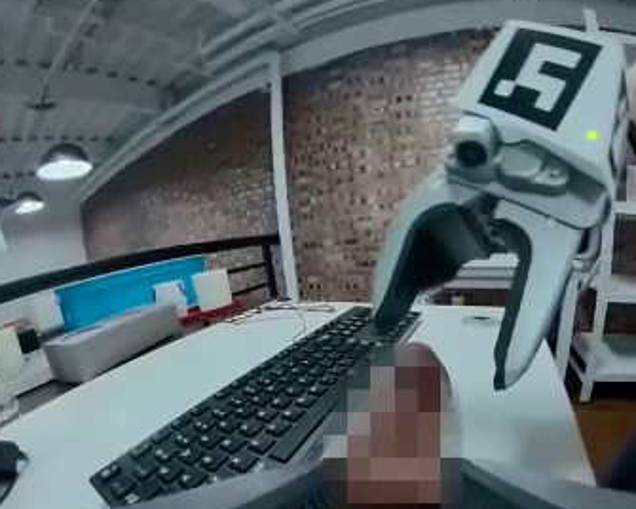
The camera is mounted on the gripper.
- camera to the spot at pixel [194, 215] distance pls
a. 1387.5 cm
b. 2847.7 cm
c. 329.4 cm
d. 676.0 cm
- c
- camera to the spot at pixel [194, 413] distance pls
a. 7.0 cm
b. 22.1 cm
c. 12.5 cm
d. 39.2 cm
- b
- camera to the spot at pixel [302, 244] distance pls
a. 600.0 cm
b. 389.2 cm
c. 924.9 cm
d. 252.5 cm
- d
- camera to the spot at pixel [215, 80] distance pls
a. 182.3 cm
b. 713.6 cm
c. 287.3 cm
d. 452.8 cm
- c
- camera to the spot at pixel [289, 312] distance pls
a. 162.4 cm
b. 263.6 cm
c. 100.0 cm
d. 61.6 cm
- d
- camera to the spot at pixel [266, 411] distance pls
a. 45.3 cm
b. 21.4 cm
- b
